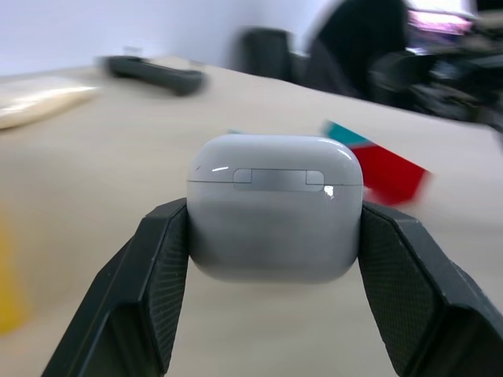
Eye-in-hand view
Q1. Looking at the white case at (x=275, y=200), how wide is it in mm? A rough figure will do.
A1. About 50 millimeters across.

